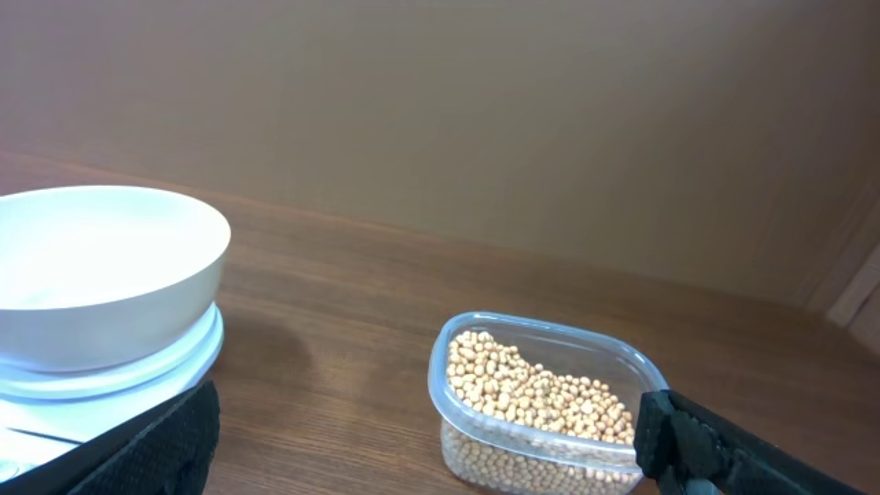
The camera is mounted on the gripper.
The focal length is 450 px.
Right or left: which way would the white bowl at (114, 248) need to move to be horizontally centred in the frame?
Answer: right
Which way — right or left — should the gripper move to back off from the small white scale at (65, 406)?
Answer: right
